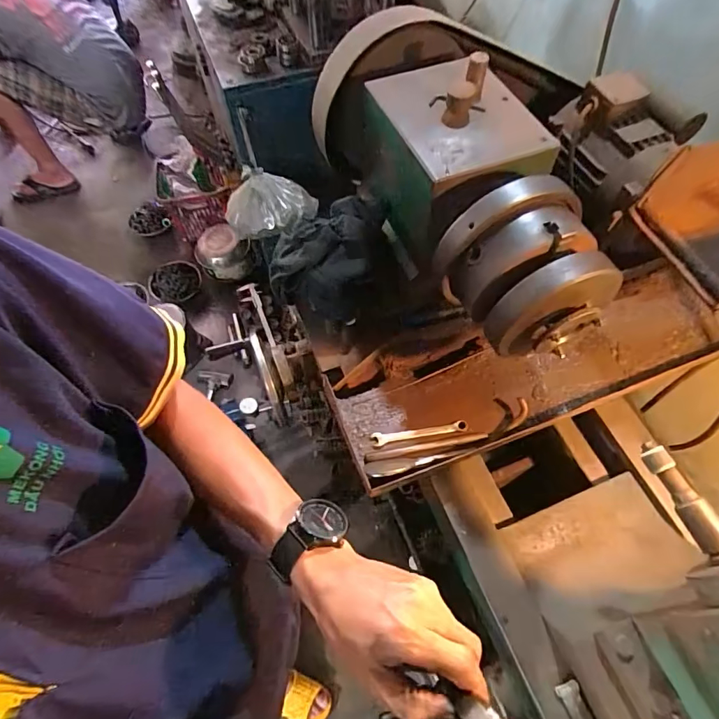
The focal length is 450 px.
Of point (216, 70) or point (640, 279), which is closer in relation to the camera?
point (640, 279)

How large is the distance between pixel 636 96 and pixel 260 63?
78.1 cm

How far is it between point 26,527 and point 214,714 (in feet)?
0.75

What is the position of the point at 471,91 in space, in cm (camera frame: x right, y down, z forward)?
(13.5, -32.2, 54.2)

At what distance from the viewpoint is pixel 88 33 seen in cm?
172.0

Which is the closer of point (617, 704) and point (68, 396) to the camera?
point (68, 396)

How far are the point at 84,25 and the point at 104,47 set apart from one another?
0.08m

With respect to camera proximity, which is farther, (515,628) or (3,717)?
(515,628)

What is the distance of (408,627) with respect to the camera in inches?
10.64

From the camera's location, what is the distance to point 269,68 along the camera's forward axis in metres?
1.03

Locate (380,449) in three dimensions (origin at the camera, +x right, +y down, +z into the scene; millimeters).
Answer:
(28, 121, 609)

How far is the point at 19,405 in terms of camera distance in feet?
0.75

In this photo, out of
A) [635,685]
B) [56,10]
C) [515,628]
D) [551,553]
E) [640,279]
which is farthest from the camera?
[56,10]

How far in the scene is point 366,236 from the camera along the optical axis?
0.64 metres

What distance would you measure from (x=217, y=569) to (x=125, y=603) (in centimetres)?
9.4

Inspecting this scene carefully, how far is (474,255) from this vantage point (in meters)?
0.50

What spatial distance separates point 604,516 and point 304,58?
105.5 centimetres

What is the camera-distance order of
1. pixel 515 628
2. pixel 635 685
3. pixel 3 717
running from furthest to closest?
pixel 515 628 → pixel 635 685 → pixel 3 717

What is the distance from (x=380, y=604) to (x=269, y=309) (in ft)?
4.45

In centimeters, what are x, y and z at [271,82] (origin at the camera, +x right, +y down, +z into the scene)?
(-19.9, -62.9, 102.3)

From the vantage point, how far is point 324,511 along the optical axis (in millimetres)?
364

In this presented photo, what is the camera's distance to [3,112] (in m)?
1.81

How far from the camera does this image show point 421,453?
23.76 inches
